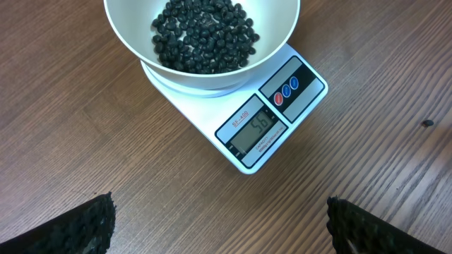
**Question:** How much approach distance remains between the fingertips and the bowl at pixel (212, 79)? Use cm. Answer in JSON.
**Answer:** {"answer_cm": 10.9}

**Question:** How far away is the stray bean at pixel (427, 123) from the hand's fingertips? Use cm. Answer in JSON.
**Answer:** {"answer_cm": 33.3}

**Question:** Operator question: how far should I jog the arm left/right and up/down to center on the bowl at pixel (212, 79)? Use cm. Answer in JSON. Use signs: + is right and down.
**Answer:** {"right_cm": -1.0, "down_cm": -2.7}

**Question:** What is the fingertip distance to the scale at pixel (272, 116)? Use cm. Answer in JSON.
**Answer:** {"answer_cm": 18.0}

